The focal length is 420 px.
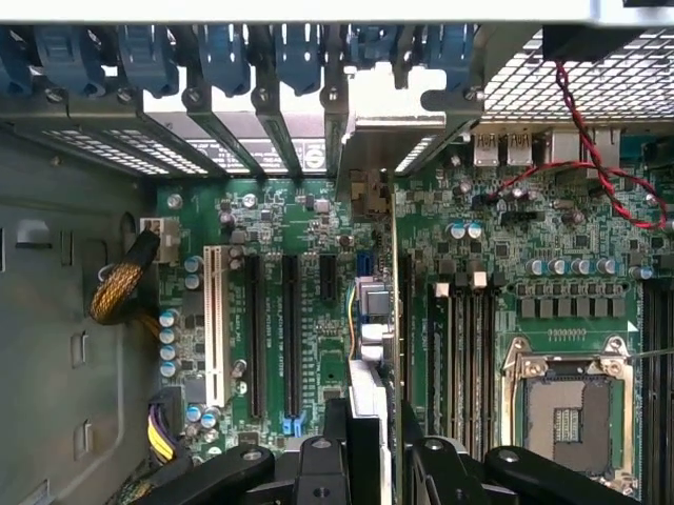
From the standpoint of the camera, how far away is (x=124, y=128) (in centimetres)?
13.4

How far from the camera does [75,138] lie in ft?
0.475

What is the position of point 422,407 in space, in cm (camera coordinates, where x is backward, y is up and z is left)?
(-23.5, -8.5, -4.9)

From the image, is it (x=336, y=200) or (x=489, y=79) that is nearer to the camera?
(x=489, y=79)

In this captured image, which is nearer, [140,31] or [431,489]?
[431,489]

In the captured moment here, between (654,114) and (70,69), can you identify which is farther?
(654,114)

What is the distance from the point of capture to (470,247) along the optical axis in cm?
23.5

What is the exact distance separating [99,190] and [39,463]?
4.44 inches

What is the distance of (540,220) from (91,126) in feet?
0.721

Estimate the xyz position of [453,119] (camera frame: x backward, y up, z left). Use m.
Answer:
(-0.130, 0.044, -0.037)

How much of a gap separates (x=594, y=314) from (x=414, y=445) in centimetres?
18.3

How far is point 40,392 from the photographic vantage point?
0.490ft

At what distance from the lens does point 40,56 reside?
106 millimetres

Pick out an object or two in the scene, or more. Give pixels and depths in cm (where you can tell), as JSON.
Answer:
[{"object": "gpu", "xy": [370, 389]}, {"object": "CPU socket", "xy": [569, 405], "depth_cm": 23.4}, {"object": "red wire", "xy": [605, 182]}]

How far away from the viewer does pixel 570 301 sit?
0.750 ft

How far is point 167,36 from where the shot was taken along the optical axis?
0.365 ft

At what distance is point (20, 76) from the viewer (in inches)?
4.46
